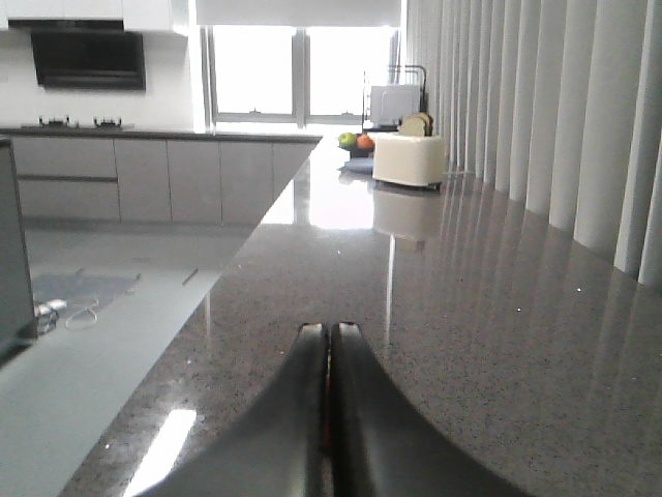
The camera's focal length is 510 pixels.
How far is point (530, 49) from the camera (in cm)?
136.0
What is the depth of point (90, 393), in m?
2.02
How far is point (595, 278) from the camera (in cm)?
82.1
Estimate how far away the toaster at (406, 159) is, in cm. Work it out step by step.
Physical size ~ 23.2 cm
Edges: (373, 157), (445, 163)
Size in pixels = sqrt((445 - 373)**2 + (163 - 157)**2) = 72 px
Distance from the camera = focal length * physical size / size in pixels = 510 * 23.2 / 72 = 164.3 cm
